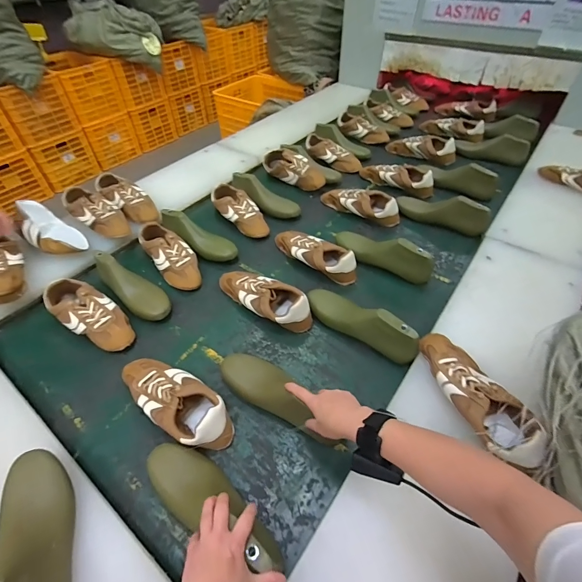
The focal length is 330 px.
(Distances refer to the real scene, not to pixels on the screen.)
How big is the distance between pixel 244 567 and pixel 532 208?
1107 mm

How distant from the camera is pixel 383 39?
1.653 metres

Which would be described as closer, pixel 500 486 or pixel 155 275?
pixel 500 486

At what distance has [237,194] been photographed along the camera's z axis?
1066 millimetres

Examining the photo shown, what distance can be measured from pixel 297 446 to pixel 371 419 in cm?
22.8

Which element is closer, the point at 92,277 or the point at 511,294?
the point at 511,294

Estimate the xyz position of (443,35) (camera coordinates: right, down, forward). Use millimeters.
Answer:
(701, -1174, 1513)

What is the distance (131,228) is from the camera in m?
1.002

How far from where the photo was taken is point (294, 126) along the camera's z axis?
1.479 metres

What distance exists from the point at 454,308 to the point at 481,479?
1.635 ft

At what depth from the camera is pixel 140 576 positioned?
0.450m

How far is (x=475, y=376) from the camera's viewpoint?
59.7cm

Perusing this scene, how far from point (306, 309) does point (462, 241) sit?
0.612 m

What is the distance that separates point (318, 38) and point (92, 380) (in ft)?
6.797

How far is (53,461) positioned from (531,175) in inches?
58.53

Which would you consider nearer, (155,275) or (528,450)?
(528,450)

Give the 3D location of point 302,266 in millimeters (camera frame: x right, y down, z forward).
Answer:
(33, -68, 916)

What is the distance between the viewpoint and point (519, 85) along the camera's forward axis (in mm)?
1462

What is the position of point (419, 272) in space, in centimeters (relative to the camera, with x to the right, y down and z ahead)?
(33.6, -4.9, 86.2)

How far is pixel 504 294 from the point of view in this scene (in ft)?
2.551

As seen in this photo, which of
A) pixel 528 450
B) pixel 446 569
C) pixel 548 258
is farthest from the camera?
pixel 548 258

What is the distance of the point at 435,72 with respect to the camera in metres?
1.628

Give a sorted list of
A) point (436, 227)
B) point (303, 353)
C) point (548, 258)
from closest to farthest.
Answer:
point (303, 353), point (548, 258), point (436, 227)
